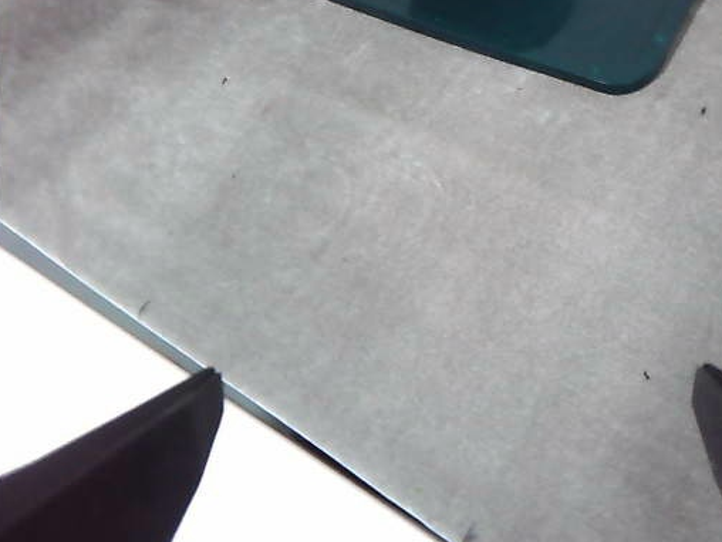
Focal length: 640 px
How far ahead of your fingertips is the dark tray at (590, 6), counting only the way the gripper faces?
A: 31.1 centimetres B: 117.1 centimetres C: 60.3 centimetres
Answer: A
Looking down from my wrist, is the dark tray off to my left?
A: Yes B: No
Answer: B
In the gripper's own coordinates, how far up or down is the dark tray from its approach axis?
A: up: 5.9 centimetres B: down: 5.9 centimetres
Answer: A
